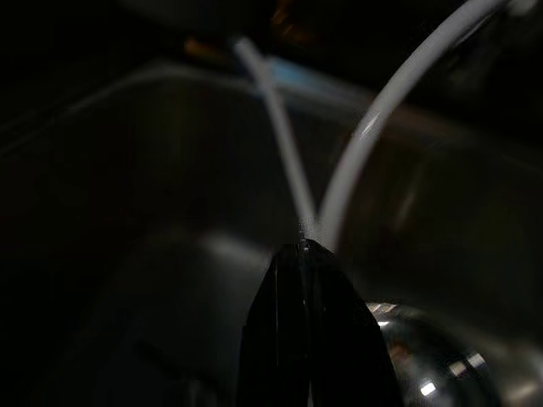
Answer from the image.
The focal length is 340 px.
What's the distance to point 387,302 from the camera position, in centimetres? Roughly 35.2 cm from the viewpoint.
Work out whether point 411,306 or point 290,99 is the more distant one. My answer is point 411,306.
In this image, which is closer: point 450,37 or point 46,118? Point 450,37, by the look of it.
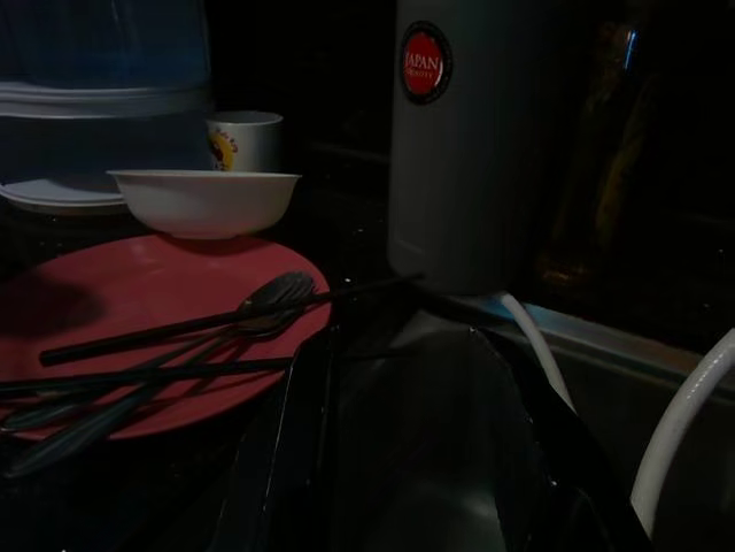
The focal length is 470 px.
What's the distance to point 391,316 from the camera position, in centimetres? Roughly 34.9 cm from the viewpoint.
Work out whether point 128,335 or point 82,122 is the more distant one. My answer is point 82,122.
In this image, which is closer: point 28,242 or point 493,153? Point 493,153, by the look of it.
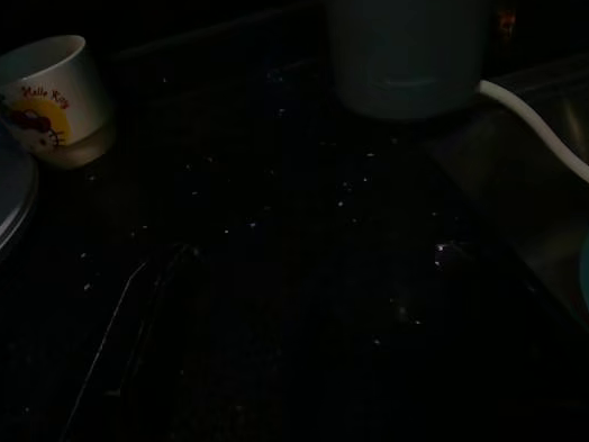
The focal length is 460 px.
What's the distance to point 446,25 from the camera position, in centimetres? Roughly 27.9 cm from the viewpoint.
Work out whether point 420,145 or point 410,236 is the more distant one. My answer is point 420,145.
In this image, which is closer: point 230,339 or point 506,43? Point 230,339, by the look of it.
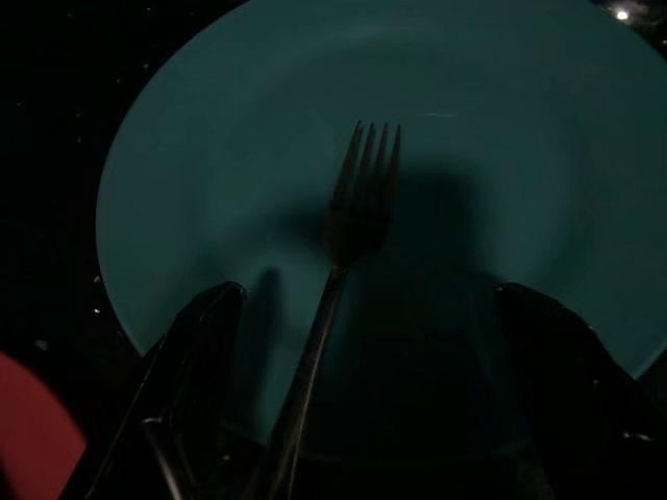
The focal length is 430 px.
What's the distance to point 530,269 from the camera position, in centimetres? Roughly 13.4 cm from the viewpoint.
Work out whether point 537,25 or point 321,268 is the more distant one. My answer is point 537,25.
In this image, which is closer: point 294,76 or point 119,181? Point 119,181, by the look of it.
